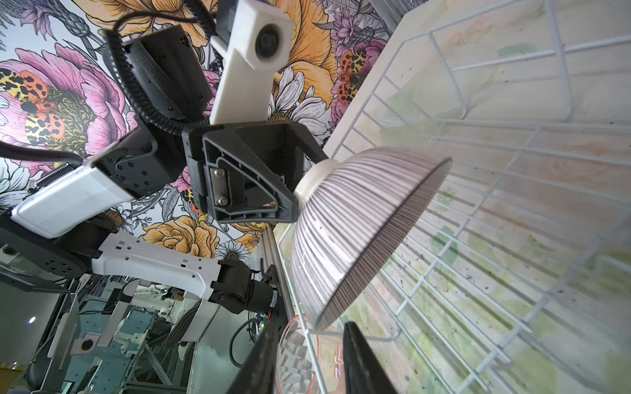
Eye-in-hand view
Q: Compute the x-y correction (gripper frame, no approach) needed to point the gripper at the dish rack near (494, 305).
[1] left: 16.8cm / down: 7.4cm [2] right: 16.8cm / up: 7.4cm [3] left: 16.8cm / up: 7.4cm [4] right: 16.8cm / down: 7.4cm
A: 4
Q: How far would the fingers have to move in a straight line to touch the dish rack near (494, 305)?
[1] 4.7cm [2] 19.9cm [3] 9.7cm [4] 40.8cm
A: 2
